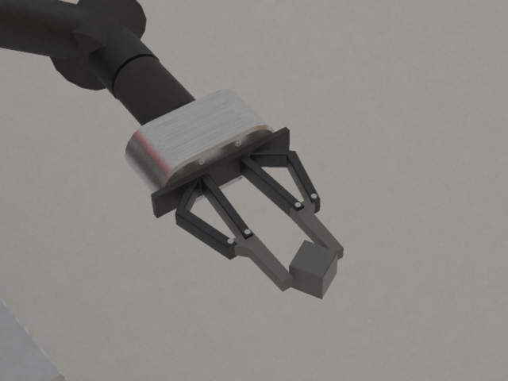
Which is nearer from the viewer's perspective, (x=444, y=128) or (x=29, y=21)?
(x=29, y=21)

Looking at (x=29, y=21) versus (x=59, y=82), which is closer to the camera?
(x=29, y=21)

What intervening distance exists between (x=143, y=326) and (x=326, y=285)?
1.025 metres

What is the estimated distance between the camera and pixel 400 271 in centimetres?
174.6

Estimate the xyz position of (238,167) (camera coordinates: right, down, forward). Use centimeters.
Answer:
(-1.2, -1.8, 77.3)

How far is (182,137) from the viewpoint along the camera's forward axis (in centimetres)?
75.9

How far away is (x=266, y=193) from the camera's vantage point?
758 mm

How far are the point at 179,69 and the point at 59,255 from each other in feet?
1.831

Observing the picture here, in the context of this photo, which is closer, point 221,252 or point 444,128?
point 221,252

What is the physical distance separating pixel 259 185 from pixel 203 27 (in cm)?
153.1

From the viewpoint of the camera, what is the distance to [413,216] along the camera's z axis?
6.016 feet

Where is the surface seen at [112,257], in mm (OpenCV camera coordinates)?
(-261, 123, 1785)

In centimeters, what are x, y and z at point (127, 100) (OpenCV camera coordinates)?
(-10.7, -7.6, 81.9)

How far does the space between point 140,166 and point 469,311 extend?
105.6cm

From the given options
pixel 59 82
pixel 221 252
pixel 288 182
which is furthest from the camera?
pixel 59 82

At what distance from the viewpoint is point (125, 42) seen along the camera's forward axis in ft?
2.759

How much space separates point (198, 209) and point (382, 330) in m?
0.435

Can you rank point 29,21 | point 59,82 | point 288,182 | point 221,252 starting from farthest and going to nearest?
1. point 59,82
2. point 288,182
3. point 29,21
4. point 221,252

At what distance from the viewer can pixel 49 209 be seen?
1869 mm

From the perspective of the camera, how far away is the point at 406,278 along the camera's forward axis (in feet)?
5.693

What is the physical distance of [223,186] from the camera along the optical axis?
2.584 feet

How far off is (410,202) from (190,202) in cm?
116.4

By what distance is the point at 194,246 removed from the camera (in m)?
1.798
